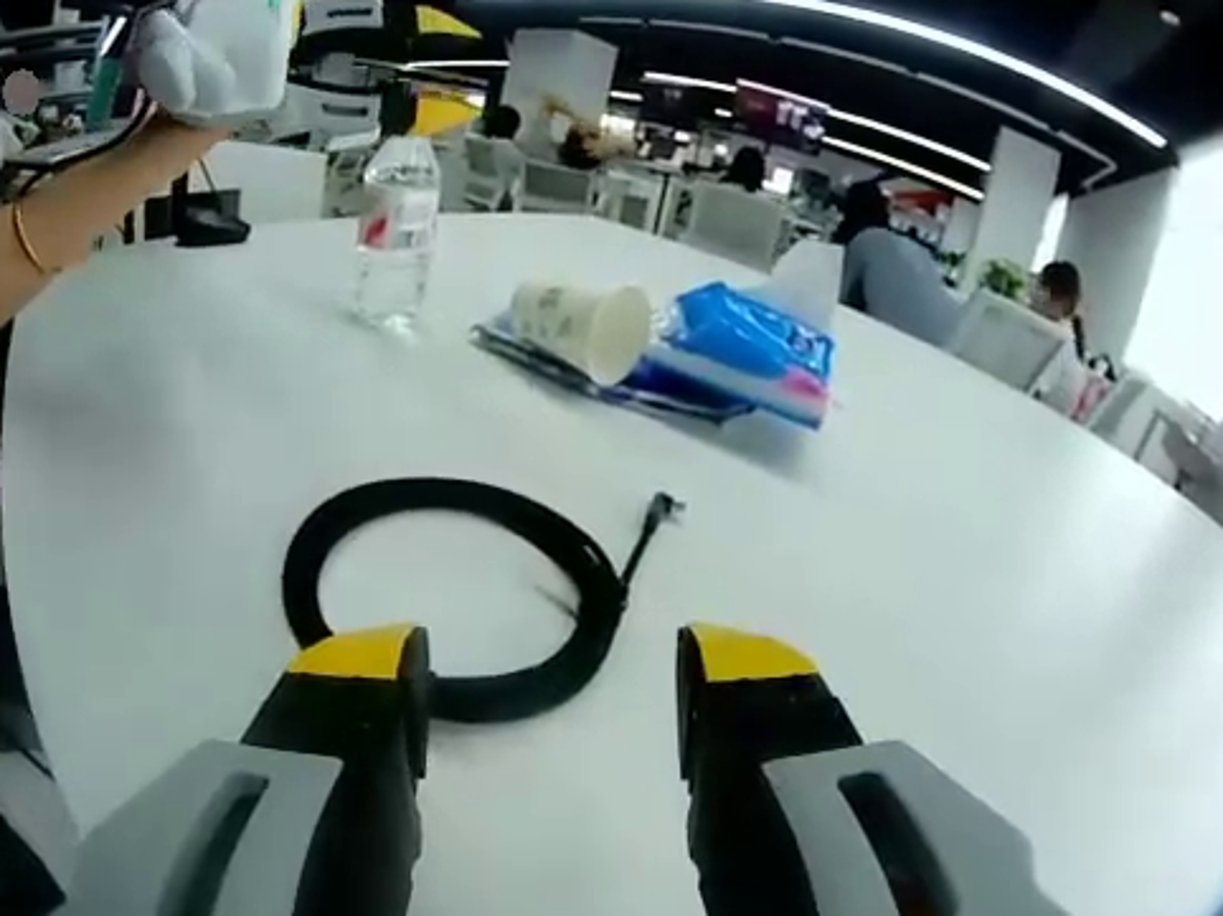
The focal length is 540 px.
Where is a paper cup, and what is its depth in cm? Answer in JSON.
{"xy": [589, 331], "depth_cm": 35.3}
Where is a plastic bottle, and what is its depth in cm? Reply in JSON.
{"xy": [404, 178], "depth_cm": 37.4}
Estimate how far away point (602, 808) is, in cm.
12.7
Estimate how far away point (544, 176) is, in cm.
301.9
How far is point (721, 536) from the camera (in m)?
0.26
